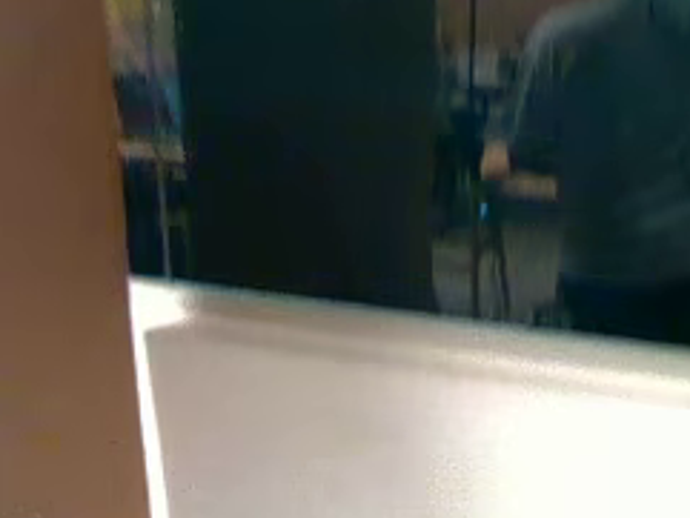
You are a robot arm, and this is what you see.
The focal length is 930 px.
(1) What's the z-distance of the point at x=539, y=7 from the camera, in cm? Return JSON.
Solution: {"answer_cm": 102.8}
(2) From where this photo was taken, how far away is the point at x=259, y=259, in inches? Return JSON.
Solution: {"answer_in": 40.7}
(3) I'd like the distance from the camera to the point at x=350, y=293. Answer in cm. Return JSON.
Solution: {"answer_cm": 100.7}
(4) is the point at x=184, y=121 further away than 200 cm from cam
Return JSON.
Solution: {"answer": false}
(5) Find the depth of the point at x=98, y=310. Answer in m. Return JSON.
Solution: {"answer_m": 0.904}
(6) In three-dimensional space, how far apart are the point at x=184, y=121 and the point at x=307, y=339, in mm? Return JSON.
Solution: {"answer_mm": 292}
